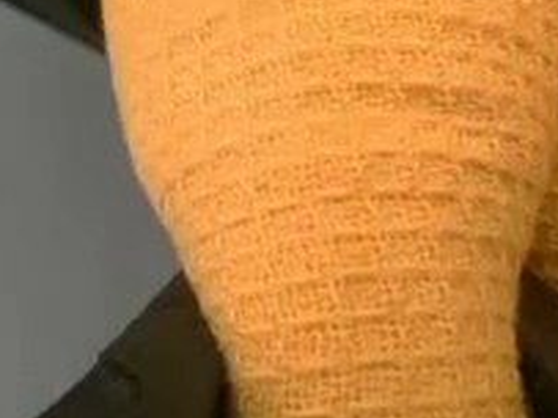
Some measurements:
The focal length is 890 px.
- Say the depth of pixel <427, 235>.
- It's roughly 7.2cm from the lens.
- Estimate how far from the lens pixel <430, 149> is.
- The depth is 7.3cm.
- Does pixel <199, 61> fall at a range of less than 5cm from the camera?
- No.
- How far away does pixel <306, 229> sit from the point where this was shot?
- Maybe 7.2cm.
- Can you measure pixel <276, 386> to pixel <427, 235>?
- About 1.7cm.
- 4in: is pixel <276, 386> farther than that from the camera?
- No.
